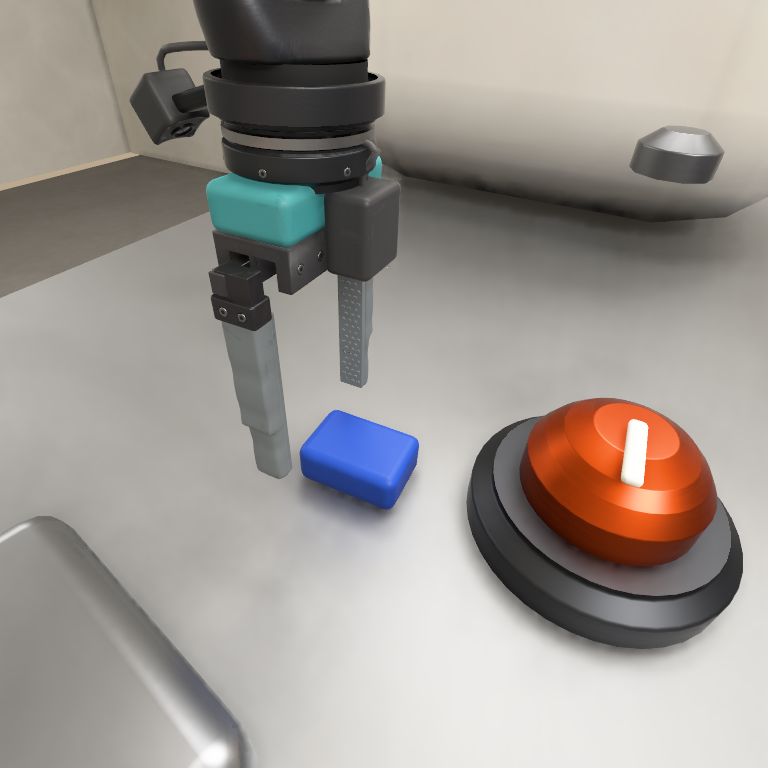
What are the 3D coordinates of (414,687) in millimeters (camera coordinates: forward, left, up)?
(233, -15, -147)

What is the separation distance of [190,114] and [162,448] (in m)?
0.221

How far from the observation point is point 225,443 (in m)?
0.353

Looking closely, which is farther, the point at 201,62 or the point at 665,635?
the point at 201,62

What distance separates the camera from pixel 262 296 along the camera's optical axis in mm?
197

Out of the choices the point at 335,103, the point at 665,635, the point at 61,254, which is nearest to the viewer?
the point at 335,103

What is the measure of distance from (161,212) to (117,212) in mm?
252

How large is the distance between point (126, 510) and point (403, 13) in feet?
2.163

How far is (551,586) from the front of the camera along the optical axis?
0.253m

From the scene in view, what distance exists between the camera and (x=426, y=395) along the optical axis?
0.406 metres

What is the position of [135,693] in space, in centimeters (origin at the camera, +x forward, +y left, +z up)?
(18.7, 9.6, -12.0)

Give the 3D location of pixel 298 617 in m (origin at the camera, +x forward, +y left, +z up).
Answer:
(0.257, 0.046, -0.124)

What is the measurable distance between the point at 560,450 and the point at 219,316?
0.189 meters

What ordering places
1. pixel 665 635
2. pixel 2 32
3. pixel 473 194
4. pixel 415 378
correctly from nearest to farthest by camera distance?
pixel 665 635
pixel 415 378
pixel 473 194
pixel 2 32

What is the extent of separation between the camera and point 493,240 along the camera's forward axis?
26.76 inches

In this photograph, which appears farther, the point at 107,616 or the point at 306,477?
the point at 306,477

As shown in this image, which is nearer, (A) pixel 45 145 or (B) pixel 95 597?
(B) pixel 95 597

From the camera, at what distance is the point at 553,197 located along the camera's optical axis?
2.378 ft

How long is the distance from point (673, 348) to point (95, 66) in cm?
447.5

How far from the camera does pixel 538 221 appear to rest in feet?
2.455

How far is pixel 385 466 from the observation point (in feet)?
0.993

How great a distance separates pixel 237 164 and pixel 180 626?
22.6 cm

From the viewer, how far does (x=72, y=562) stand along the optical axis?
0.753 ft
